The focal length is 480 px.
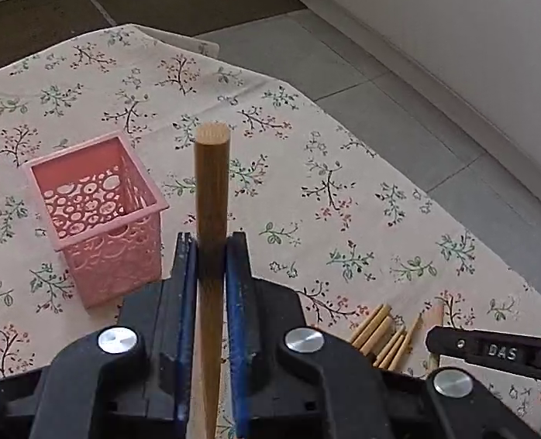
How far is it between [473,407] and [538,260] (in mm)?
864

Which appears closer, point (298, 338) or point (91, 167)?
point (298, 338)

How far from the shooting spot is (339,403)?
0.236 ft

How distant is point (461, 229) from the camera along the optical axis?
456 millimetres

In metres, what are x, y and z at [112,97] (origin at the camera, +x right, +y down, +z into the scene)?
(-0.171, -0.130, 0.487)

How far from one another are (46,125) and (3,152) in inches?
2.17

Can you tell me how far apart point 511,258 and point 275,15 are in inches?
32.31

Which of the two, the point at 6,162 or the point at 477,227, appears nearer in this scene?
the point at 6,162

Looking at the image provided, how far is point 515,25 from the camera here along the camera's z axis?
719 millimetres

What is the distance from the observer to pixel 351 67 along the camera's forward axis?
3.468ft

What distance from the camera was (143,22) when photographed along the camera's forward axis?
3.432ft

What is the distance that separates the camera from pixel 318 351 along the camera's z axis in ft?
0.272

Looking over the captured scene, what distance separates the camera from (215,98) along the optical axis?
1.705 ft

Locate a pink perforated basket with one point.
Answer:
(103, 217)

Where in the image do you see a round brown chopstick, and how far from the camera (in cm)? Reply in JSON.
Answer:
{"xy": [211, 183], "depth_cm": 10.9}

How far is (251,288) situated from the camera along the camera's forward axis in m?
0.099

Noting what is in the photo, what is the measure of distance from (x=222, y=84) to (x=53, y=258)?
28.0 cm

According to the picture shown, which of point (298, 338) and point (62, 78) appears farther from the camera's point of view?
point (62, 78)

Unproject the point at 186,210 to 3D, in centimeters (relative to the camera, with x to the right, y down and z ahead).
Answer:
(-7.4, -0.7, 42.2)
